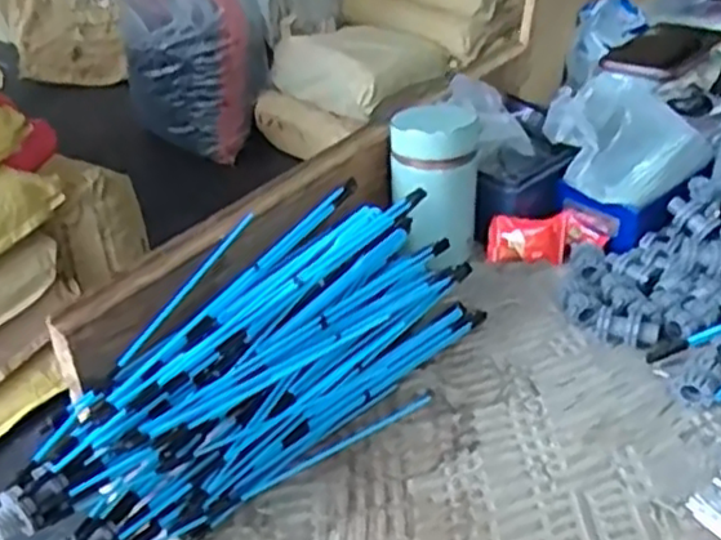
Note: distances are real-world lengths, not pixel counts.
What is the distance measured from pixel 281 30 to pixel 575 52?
172.8 centimetres

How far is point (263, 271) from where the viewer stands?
481 mm

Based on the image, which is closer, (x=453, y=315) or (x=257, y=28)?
(x=453, y=315)

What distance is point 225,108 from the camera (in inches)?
94.61

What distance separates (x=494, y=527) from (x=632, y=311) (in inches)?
7.72

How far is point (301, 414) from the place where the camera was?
1.495 ft

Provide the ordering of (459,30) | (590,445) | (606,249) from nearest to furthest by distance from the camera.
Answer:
(590,445) → (606,249) → (459,30)

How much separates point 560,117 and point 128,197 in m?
1.252

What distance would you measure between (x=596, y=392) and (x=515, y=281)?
129 millimetres

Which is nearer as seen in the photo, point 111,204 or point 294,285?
point 294,285

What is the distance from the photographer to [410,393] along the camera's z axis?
0.503 metres

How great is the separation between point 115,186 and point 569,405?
131.9 centimetres

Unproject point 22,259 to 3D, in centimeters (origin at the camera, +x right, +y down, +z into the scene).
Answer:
(-62.6, -1.9, 142.6)

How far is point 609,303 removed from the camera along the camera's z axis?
54.8 centimetres

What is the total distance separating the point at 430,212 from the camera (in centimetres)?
58.0

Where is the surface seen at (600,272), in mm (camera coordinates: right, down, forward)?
(175, 2, 585)

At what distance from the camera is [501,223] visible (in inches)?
23.99

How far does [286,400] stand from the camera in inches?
17.66

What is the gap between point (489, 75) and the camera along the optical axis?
0.718 meters

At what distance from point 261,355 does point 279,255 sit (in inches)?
3.15

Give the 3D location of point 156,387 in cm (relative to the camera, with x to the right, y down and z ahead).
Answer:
(-10.5, 6.1, 40.1)

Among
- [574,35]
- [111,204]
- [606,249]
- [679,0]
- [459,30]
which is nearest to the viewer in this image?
[606,249]

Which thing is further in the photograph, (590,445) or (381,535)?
(590,445)
